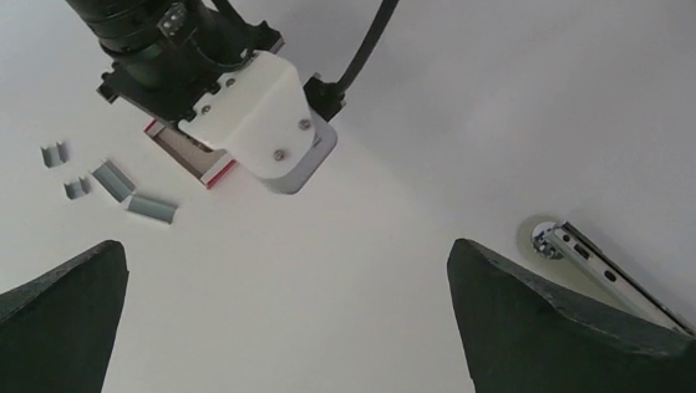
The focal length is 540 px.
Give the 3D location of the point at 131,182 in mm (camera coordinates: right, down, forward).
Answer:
(-165, -11, 393)

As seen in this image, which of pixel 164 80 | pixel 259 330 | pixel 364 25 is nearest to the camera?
pixel 164 80

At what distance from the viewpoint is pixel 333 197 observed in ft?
1.330

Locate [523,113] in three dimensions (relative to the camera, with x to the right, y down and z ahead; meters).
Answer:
(0.139, -0.066, 0.442)

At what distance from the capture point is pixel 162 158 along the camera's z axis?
0.400 m

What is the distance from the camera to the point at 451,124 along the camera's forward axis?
43.3 cm

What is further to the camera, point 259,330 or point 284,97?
point 259,330

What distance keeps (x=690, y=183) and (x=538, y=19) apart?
0.580 feet

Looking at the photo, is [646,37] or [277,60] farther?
[646,37]

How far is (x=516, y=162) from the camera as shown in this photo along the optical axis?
0.429 meters

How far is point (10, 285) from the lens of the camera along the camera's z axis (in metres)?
0.362

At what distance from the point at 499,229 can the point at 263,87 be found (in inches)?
9.20

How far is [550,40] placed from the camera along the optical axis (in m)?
0.465

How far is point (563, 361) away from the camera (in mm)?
93

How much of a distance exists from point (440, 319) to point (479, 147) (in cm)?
13.7

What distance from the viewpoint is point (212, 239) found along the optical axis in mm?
386

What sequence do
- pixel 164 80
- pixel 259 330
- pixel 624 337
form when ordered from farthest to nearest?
pixel 259 330 > pixel 164 80 > pixel 624 337

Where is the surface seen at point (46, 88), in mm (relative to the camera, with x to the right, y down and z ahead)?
(-244, -87, 408)

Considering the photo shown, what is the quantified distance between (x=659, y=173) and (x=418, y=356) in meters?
0.239

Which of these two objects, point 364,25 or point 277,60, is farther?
point 364,25

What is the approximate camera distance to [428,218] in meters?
0.409

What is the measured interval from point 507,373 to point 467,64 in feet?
1.219

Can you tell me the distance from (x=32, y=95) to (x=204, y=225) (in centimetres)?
18.1
